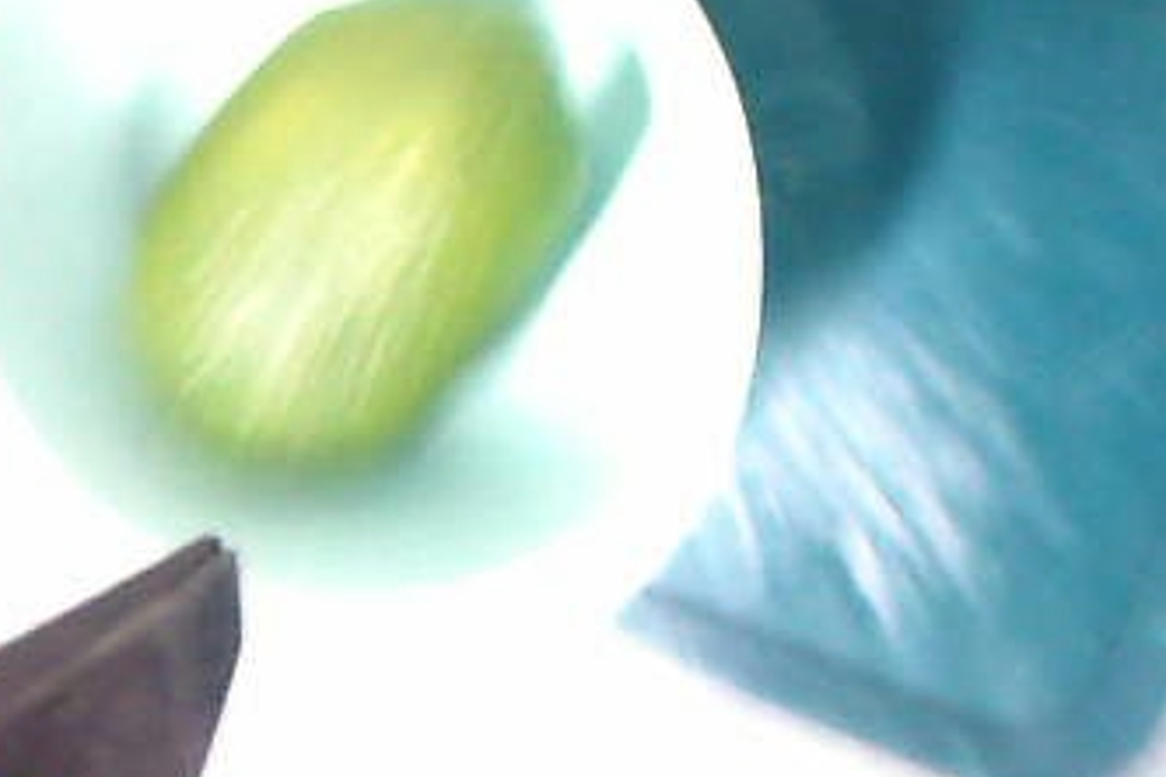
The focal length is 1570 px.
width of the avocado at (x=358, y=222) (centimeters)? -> That'd be about 4.8cm.
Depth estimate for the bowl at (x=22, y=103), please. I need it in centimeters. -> I'd estimate 22.5cm.
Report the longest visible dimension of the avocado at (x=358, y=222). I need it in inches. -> Somewhere around 3.1in.
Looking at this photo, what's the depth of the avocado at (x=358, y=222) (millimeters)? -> Around 212mm.
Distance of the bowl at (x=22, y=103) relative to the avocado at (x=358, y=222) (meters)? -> Looks like 0.055m.
